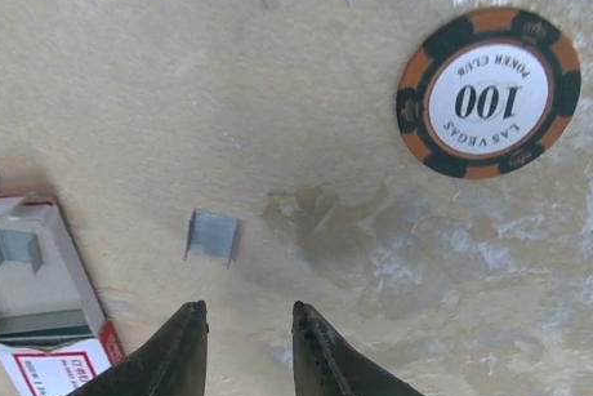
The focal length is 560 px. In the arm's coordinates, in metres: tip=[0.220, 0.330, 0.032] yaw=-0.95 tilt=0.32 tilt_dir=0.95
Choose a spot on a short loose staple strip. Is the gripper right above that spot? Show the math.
Short loose staple strip: pixel (212, 236)
Going straight down, the gripper lands at: (255, 291)
Gap right in the picture ≈ -0.012 m
Gap up in the picture ≈ 0.020 m
Picture right, in the arm's axes = (cos(yaw), sin(yaw)) = (cos(-0.95), sin(-0.95)) = (0.582, -0.813)
Picture up, in the arm's axes = (-sin(yaw), cos(yaw)) = (0.813, 0.582)
Move = gap right · picture right + gap up · picture up = -0.012 · (0.582, -0.813) + 0.020 · (0.813, 0.582) = (0.009, 0.021) m
New position = tip + move = (0.220, 0.330) + (0.009, 0.021) = (0.229, 0.351) m
Distance to move = √(0.009² + 0.021²) = 0.023 m
Lined up (within 0.02 m)? 0.023 ≥ 0.02, so no
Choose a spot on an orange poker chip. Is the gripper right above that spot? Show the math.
Orange poker chip: pixel (487, 92)
Going straight down, the gripper lands at: (255, 291)
Gap right in the picture ≈ 0.053 m
Gap up in the picture ≈ 0.064 m
Picture right, in the arm's axes = (cos(yaw), sin(yaw)) = (cos(-0.95), sin(-0.95)) = (0.582, -0.813)
Picture up, in the arm's axes = (-sin(yaw), cos(yaw)) = (0.813, 0.582)
Move = gap right · picture right + gap up · picture up = 0.053 · (0.582, -0.813) + 0.064 · (0.813, 0.582) = (0.083, -0.006) m
New position = tip + move = (0.220, 0.330) + (0.083, -0.006) = (0.303, 0.324) m
Distance to move = √(0.083² + (-0.006)²) = 0.083 m
Lined up (within 0.02 m)? 0.083 ≥ 0.02, so no
